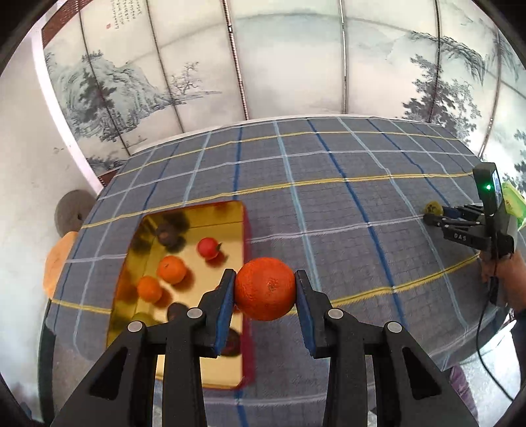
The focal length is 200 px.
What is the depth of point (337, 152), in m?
0.422
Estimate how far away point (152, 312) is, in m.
0.232
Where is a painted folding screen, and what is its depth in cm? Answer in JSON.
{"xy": [263, 66], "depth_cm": 70.7}
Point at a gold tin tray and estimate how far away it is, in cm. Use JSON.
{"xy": [219, 372], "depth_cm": 17.8}
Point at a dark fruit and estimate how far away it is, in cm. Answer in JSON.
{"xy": [166, 234], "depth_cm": 29.2}
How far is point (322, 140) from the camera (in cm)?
46.7
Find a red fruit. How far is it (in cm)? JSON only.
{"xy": [208, 248], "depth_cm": 26.5}
